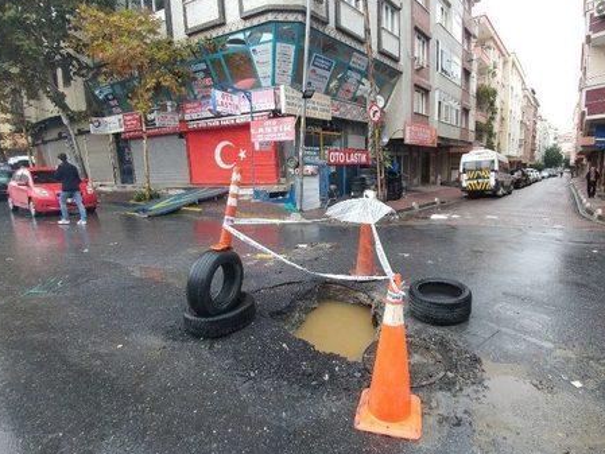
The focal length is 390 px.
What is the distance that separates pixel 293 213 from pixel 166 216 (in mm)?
4156

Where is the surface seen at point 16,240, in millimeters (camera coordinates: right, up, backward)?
(-6351, -300, -9646)

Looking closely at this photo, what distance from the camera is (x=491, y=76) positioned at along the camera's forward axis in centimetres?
3931

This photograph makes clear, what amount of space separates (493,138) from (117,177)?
3476 cm

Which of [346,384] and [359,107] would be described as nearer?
[346,384]

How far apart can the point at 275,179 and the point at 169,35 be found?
7.72m

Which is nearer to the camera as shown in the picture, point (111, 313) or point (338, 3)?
point (111, 313)

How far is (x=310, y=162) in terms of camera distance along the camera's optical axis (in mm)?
14921

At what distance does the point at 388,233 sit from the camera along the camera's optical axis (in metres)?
9.64

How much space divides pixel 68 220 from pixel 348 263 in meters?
9.05

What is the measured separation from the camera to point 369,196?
14.8 feet

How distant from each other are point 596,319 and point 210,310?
4.11 m

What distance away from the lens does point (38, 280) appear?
20.7 ft

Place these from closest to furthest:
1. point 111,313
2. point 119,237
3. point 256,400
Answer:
point 256,400 → point 111,313 → point 119,237

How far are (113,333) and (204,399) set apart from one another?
5.71 feet

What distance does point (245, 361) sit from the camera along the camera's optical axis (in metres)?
3.44

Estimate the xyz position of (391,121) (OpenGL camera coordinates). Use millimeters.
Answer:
(5011, 5870, -21317)

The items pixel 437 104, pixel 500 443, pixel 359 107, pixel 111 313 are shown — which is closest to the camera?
pixel 500 443

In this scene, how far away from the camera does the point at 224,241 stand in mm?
4072

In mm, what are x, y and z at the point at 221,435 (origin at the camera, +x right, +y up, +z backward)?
(-501, -1330, -2572)

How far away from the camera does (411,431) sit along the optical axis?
244 cm

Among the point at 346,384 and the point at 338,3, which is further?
the point at 338,3

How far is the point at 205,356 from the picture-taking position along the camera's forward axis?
359cm
